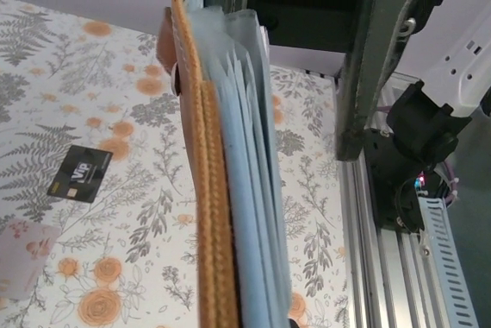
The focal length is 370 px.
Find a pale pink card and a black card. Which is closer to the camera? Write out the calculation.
Pale pink card: at (7, 275), depth ≈ 36.4 cm
Black card: at (81, 173), depth ≈ 45.5 cm
Comparison: 36.4 < 45.5
Answer: pale pink card
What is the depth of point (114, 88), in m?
0.560
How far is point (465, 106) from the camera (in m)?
0.415
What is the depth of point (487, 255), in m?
0.517
